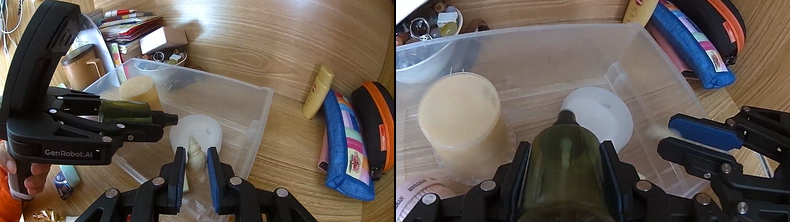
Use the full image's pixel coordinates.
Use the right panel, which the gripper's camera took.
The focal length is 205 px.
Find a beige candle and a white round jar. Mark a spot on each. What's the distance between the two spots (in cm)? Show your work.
Beige candle: pixel (460, 112), depth ~ 10.6 cm
White round jar: pixel (600, 111), depth ~ 17.2 cm
Offset in the image plane ~ 8.9 cm
Depth offset = 17.2 - 10.6 = 6.6 cm
Distance = sqrt(offset in the image plane**2 + depth offset**2) = sqrt(8.9**2 + 6.6**2) = 11.1 cm
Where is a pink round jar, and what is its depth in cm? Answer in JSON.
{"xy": [407, 196], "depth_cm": 7.4}
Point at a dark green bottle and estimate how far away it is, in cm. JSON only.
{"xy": [564, 186], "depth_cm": 7.6}
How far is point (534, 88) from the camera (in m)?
0.213
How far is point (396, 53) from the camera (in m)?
0.117
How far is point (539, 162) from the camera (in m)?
0.091
